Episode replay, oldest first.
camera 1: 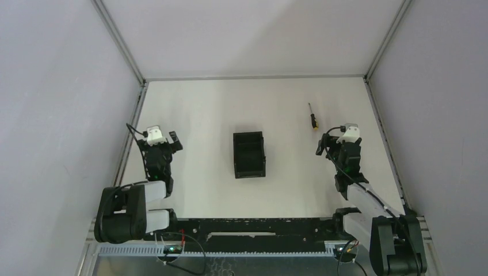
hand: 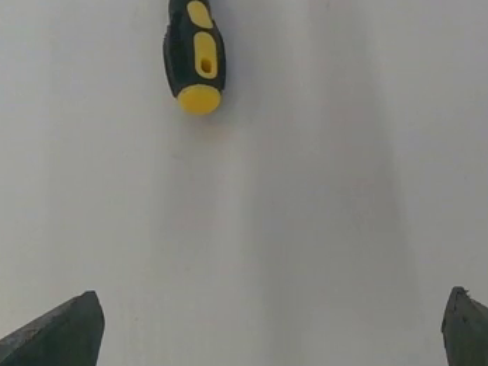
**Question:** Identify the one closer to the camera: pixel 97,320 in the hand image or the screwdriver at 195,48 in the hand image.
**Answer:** pixel 97,320 in the hand image

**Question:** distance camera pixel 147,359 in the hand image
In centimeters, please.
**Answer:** 22.2

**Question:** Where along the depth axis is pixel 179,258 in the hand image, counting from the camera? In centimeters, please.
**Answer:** 23.7

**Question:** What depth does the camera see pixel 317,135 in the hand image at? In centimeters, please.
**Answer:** 25.1

